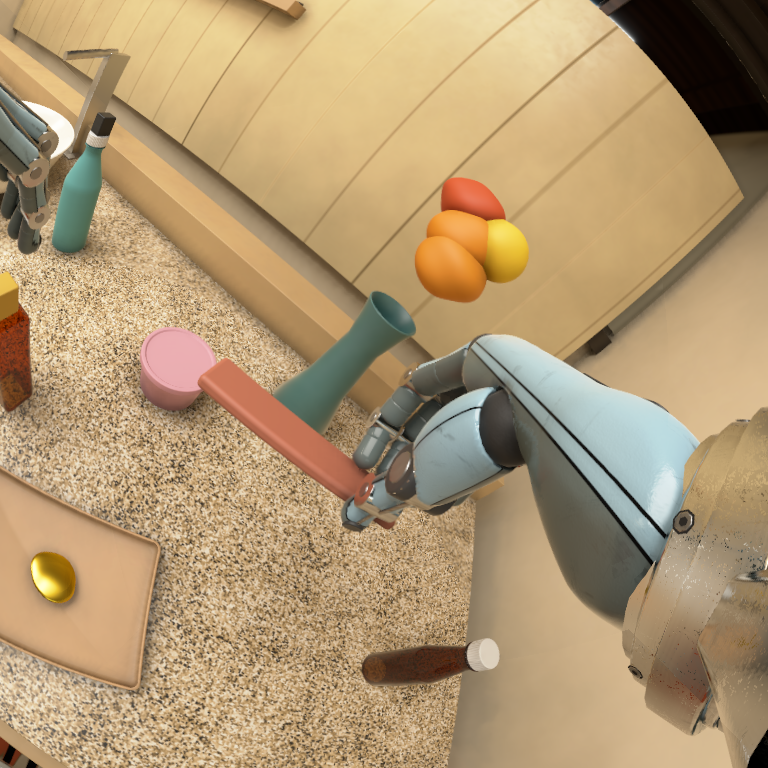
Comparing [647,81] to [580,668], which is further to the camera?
[647,81]

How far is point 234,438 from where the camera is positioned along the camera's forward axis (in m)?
0.462

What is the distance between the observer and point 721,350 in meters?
0.523

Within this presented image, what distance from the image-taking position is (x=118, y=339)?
409 millimetres

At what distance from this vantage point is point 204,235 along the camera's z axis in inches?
22.70

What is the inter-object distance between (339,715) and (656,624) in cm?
44.4

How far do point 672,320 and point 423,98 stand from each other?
826mm

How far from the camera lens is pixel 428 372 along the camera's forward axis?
0.183 metres

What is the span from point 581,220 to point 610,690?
962 mm

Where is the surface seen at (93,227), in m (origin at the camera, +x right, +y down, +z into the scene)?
(-0.526, -0.284, 0.466)

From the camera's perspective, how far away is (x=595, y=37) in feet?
1.575

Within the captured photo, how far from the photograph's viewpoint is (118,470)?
12.62 inches

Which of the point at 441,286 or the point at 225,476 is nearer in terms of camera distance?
the point at 441,286

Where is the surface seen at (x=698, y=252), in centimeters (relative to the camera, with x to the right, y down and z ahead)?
(88.8, -37.1, 70.5)

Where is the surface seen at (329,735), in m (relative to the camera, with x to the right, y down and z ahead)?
(-0.061, 0.397, 0.269)

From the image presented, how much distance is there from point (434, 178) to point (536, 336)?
0.495 m

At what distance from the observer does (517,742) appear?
0.339 metres

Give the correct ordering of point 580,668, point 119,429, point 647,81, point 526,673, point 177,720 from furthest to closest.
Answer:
point 647,81, point 526,673, point 580,668, point 119,429, point 177,720

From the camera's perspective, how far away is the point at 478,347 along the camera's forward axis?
141 millimetres

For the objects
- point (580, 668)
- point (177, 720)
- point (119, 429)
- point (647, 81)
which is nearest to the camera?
point (177, 720)

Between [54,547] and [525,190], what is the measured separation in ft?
3.438

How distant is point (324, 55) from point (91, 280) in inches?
30.58

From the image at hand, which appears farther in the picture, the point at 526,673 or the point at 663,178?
the point at 663,178
